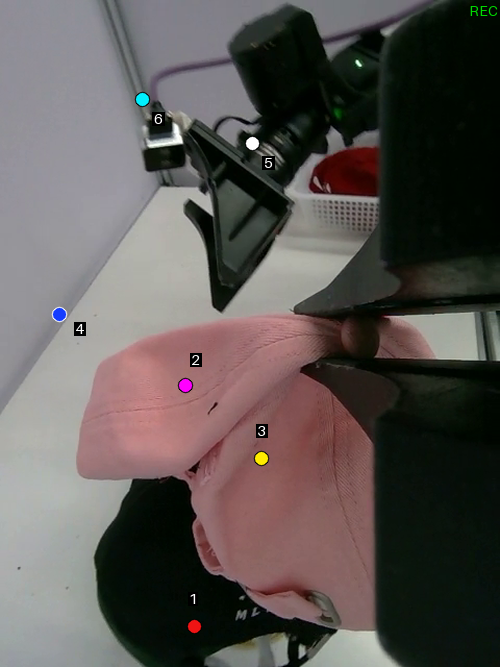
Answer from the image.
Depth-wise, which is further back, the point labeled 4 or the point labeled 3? The point labeled 4
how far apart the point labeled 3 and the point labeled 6 Around 98.4 cm
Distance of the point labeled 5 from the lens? Around 33.7 cm
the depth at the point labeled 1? Around 24.1 cm
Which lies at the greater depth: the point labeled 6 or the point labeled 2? The point labeled 6
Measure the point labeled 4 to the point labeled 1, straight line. Around 63.3 cm
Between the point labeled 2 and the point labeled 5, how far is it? Around 25.6 cm
